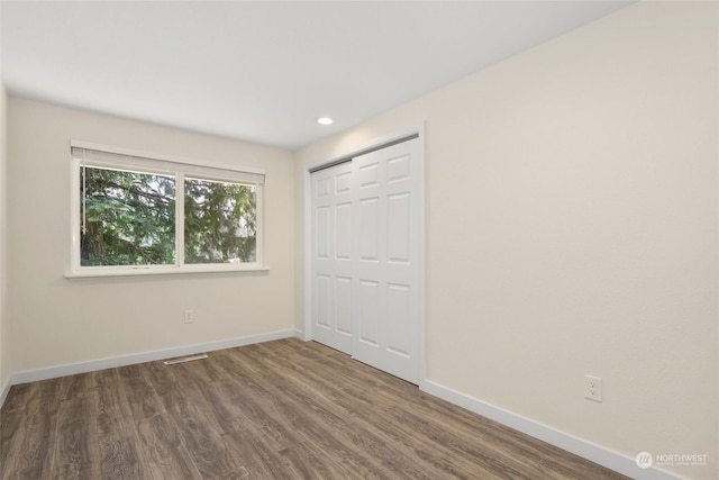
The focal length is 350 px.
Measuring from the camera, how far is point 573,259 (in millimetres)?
1949

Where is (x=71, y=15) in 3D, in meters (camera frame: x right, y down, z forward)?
(-1.52, -1.18, 1.82)

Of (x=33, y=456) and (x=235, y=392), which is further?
(x=235, y=392)

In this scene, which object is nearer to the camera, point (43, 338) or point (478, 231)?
point (478, 231)

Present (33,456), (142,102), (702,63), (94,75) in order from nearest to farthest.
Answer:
(702,63), (33,456), (94,75), (142,102)

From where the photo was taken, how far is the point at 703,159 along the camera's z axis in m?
1.54

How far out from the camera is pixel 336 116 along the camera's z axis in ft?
10.7

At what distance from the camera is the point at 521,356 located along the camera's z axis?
85.3 inches

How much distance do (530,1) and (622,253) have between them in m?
1.35

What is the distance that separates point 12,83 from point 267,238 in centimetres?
248

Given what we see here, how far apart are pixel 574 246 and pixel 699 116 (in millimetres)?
780

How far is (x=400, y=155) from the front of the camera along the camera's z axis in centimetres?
301

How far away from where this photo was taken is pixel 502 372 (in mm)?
2260

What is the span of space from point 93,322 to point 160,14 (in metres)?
2.70

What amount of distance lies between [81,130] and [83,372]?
7.05 feet

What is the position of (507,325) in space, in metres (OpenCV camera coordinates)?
(0.96, 0.55, 2.24)

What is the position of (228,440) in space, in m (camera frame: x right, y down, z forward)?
(-0.78, 1.19, 2.05)

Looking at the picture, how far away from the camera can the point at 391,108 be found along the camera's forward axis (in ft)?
10.1

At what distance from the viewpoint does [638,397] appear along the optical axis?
5.61 ft

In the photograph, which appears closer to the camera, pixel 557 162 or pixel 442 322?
pixel 557 162

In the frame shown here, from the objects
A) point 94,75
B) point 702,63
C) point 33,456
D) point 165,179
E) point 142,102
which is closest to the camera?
point 702,63

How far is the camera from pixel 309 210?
4184 millimetres

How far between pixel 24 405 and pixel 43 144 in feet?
6.72
